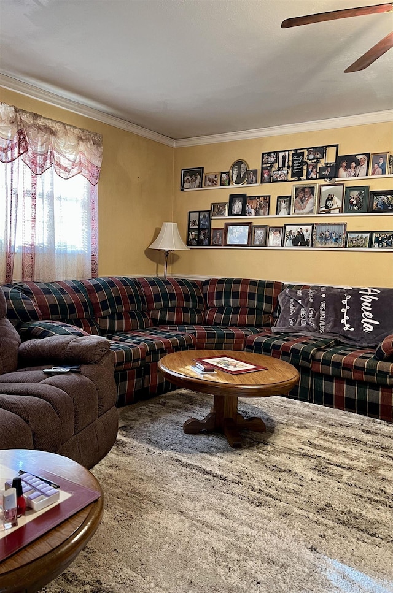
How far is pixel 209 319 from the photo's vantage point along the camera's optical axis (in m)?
4.45

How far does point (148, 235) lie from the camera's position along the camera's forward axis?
490 centimetres

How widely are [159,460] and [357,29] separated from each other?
260 centimetres

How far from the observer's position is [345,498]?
209 cm

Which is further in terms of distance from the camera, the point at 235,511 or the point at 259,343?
the point at 259,343

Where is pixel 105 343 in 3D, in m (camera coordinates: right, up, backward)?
(-0.51, -0.26, -2.53)

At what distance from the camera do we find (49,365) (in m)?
2.53

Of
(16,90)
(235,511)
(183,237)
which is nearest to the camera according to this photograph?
(235,511)

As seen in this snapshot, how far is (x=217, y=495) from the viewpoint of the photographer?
6.82 ft

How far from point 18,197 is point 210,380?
2.18 meters

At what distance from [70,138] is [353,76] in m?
2.28

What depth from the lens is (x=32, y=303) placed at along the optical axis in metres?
3.17

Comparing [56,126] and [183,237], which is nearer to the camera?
[56,126]

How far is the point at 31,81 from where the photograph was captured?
345 centimetres

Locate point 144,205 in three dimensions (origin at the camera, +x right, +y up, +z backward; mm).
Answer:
(-550, 963, -4785)

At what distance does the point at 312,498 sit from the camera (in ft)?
6.84

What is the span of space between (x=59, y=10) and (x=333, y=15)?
1.45 meters

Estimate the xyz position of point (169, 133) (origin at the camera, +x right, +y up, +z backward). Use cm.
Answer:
(-29, 174, -482)

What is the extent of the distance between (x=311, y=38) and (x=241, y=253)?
241 centimetres

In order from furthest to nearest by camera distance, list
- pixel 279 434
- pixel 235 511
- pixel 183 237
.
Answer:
1. pixel 183 237
2. pixel 279 434
3. pixel 235 511

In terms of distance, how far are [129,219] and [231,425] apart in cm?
262

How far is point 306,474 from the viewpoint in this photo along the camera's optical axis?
2.31 m

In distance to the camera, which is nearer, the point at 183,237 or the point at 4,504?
the point at 4,504
